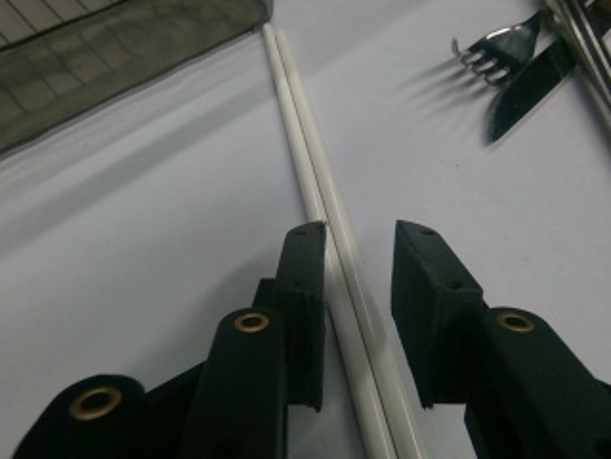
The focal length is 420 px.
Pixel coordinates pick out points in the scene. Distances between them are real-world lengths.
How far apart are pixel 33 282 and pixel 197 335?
49mm

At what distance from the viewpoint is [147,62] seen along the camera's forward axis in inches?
5.77

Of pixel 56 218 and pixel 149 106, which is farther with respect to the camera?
pixel 149 106

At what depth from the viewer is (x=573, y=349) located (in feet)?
0.396

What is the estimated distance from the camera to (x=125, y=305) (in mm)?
117

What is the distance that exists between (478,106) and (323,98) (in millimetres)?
62

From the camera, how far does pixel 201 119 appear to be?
150 millimetres

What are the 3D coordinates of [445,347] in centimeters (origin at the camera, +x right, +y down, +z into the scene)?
(2.5, 2.1, 7.2)

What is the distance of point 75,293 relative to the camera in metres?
0.118

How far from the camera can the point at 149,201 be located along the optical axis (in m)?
0.133

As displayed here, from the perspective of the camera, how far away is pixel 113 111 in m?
0.148

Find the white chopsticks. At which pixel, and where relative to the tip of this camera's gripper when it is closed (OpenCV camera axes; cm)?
(323, 201), offset (-0.8, -1.7, 2.5)

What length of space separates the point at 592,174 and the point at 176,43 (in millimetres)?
162

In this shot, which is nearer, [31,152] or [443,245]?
[443,245]

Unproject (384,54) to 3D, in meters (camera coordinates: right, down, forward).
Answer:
(0.034, -0.074, 0.173)

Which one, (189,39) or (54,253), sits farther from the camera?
(189,39)

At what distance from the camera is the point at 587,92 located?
0.173 metres

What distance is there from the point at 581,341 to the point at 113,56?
0.564ft
